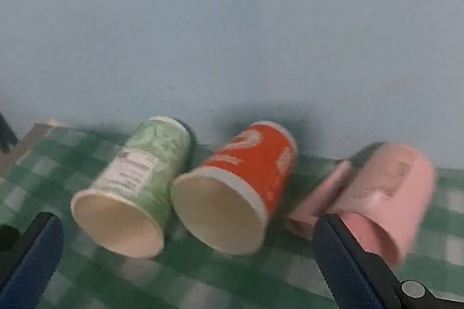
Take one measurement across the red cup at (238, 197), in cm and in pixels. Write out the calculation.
True size ~ 11.8 cm
Opposite edges: (191, 233), (295, 156)
Size in the image = sqrt((295 - 191)**2 + (233 - 156)**2) = 129 px
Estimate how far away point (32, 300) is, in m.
0.079
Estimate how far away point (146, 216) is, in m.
0.268
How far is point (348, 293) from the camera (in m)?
0.080
